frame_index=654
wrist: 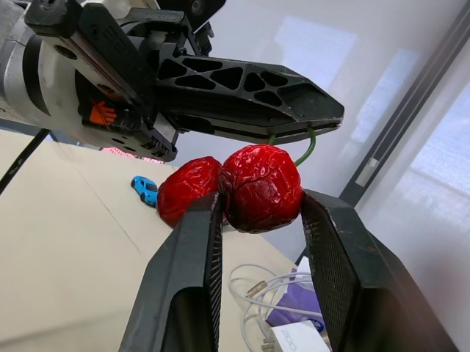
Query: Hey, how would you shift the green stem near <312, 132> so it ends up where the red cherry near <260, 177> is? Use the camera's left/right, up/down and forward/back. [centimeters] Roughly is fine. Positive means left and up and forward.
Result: (2, -2, -2)
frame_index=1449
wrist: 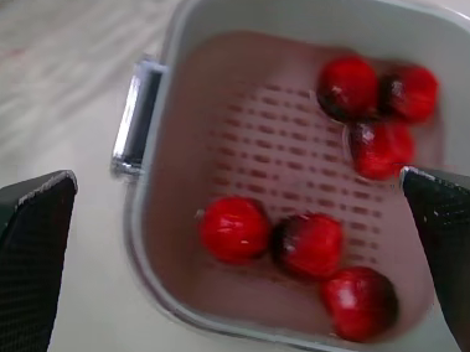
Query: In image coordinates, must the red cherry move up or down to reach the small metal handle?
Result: up
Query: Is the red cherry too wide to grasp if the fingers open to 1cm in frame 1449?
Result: Yes
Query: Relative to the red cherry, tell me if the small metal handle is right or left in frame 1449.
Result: left
